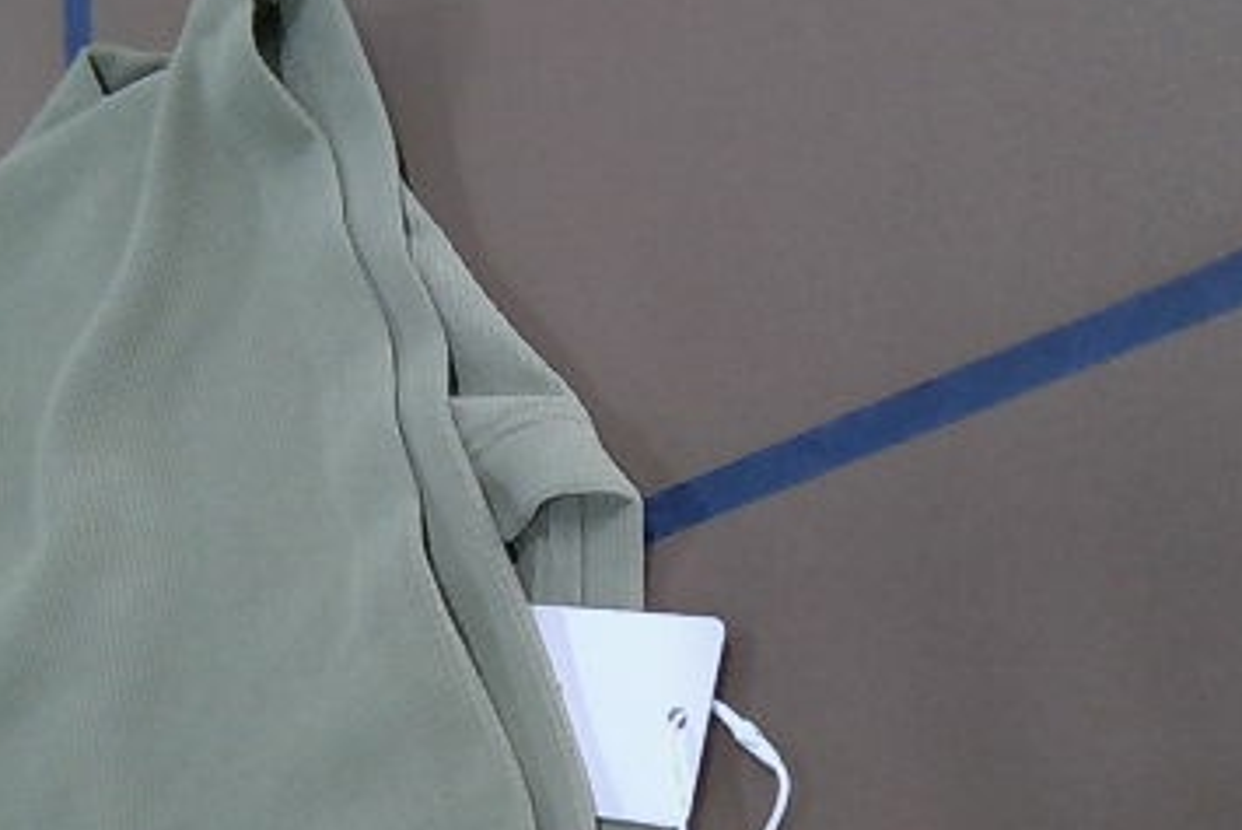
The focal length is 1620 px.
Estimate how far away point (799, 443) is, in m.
0.309
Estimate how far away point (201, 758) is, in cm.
35.0
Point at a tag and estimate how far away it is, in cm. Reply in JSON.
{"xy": [631, 663], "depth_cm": 31.0}
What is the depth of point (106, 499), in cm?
38.9
